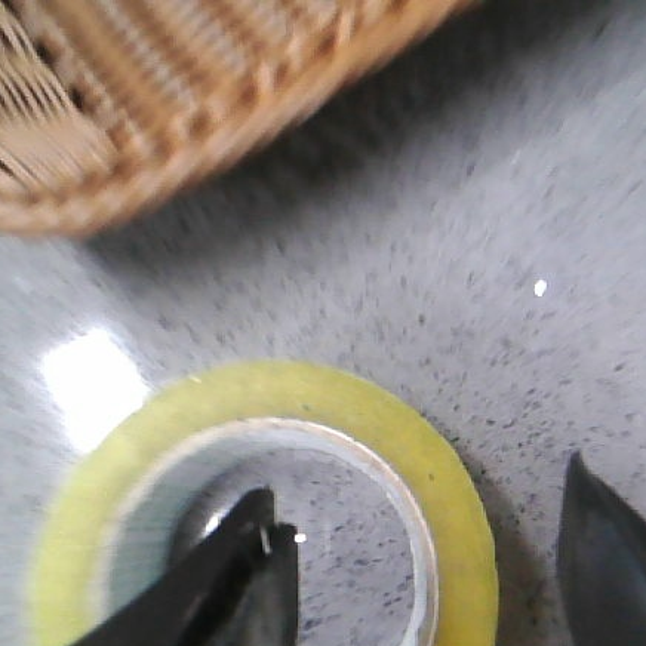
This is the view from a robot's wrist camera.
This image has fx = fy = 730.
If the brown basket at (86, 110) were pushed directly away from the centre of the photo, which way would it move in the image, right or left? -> left
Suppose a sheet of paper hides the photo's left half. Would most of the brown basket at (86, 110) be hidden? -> yes
